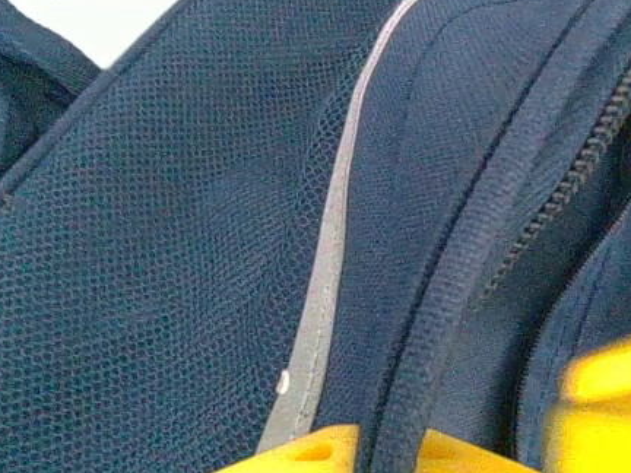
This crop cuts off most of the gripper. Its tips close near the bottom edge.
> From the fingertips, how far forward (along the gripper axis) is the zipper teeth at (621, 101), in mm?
Approximately 7 millimetres.
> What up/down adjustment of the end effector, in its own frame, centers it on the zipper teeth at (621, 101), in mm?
Move 56 millimetres up.
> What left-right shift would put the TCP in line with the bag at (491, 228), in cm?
Maybe 1.4 centimetres right.
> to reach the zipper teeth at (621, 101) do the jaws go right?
yep
